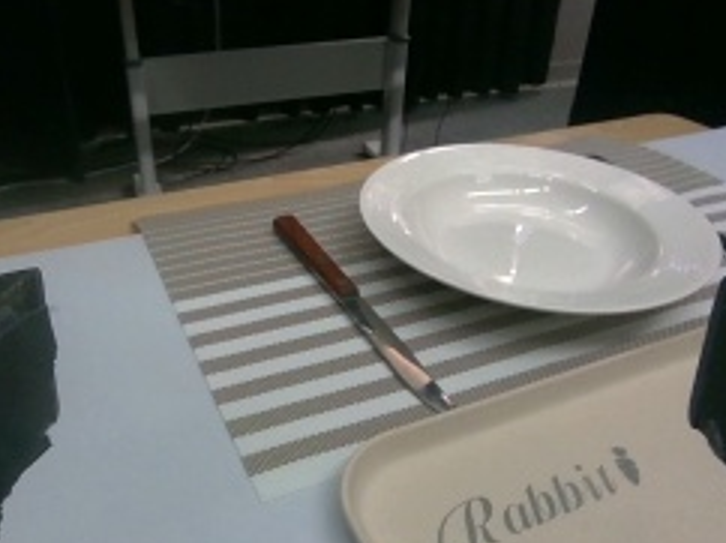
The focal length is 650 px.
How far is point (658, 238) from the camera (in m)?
0.398
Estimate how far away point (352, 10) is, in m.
2.155
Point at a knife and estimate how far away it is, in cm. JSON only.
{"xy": [397, 355], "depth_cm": 33.6}
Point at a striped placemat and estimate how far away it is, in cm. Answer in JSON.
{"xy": [310, 394], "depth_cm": 31.6}
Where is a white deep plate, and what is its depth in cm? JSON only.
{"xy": [535, 226], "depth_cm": 44.5}
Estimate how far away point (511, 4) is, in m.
2.460
